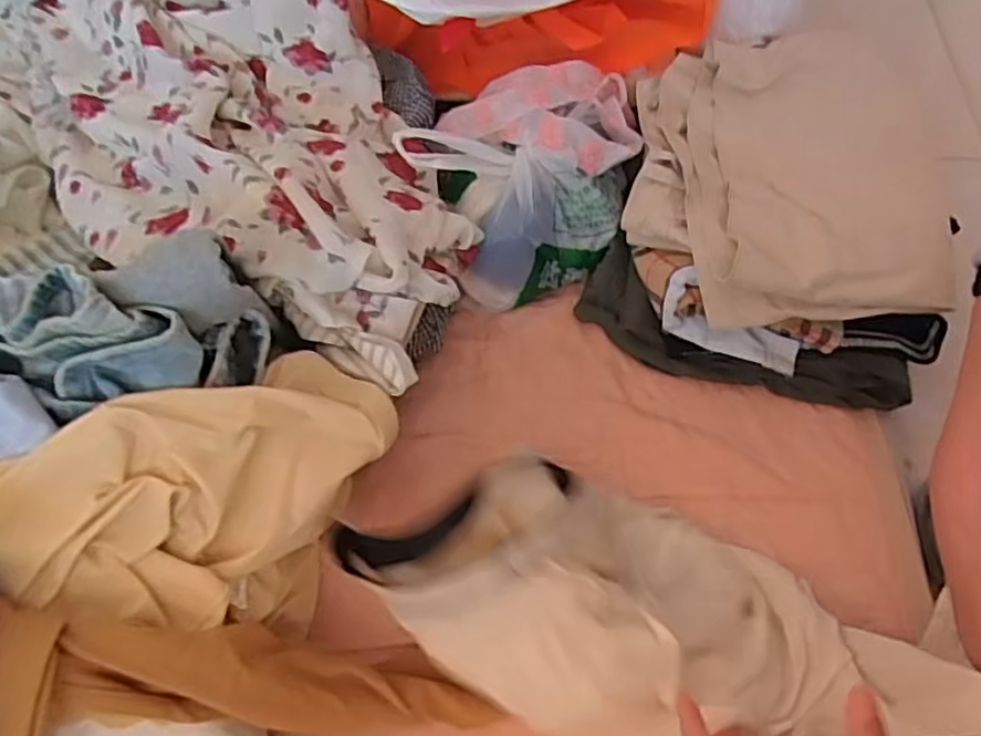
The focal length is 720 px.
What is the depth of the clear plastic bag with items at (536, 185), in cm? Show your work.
Edges: (423, 168), (622, 79)
Actual size ≈ 19.1 cm
Size in pixels = √((622 - 423)² + (168 - 79)²) = 218 px
Distance from the camera = focal length · actual size / size in pixels = 720 · 19.1 / 218 = 63.1 cm
